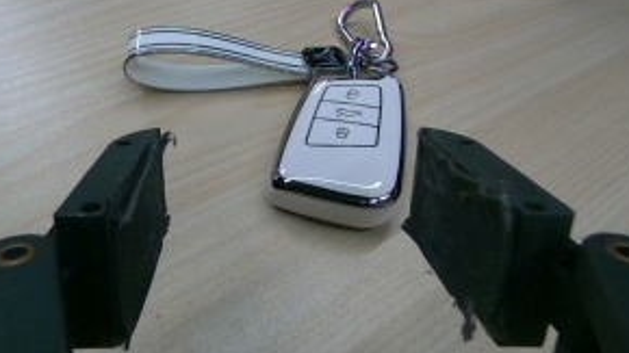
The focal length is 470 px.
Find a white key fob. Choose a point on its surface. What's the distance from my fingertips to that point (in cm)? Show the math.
Where the fingertips would meet: pixel (291, 159), depth ≈ 11.4 cm
White key fob: pixel (337, 174), depth ≈ 14.3 cm
Ahead = object depth - fingertip depth = 14.3 - 11.4 = 2.9 cm
Right of the fingertips ≈ 1.6 cm
Down from the fingertips ≈ 0.7 cm
Total distance = √(ahead² + right² + down²) = √(2.9² + 1.6² + 0.7²) = 3.4 cm
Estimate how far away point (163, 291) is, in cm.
12.9
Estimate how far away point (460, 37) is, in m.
0.233
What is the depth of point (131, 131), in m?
0.174
